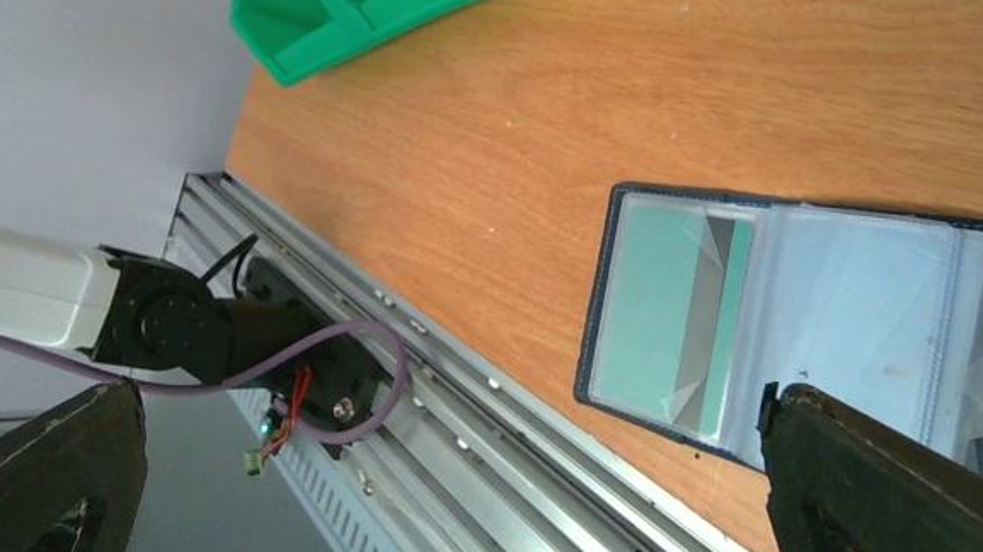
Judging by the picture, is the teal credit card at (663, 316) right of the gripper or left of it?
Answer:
right
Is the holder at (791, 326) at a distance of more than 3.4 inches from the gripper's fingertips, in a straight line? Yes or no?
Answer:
Yes
